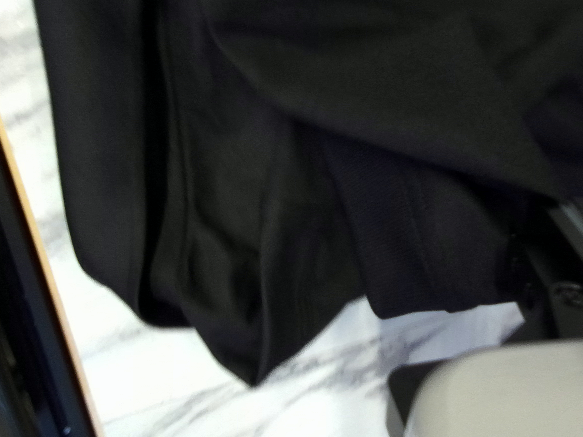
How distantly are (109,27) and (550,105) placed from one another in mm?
199

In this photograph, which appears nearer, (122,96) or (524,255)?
(524,255)

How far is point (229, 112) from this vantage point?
0.738ft

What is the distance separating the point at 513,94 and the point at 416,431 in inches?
8.07

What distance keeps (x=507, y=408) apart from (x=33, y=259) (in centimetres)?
21.7

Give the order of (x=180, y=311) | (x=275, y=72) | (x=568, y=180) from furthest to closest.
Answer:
(x=568, y=180) → (x=180, y=311) → (x=275, y=72)

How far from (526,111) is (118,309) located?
0.212m

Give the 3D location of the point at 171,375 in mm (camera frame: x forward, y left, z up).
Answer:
(271, 59, -79)

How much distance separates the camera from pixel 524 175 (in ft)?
0.493

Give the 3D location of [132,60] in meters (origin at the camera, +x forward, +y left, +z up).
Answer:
(0.195, 0.056, 0.056)

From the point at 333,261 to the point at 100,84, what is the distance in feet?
0.393

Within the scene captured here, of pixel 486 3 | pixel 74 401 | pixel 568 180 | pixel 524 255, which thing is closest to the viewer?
pixel 524 255

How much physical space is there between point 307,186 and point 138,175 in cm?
6.8

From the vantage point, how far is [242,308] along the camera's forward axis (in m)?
0.216

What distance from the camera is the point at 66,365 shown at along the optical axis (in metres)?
0.255

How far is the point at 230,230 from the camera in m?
0.228

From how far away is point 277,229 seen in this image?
22.2 centimetres

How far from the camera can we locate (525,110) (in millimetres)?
240

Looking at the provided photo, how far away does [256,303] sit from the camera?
22.2 cm

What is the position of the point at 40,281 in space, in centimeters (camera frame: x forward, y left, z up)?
(23.9, 10.7, -2.7)

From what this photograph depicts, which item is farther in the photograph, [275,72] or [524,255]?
[275,72]

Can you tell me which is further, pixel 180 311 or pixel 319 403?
pixel 319 403

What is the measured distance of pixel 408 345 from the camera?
0.311 m
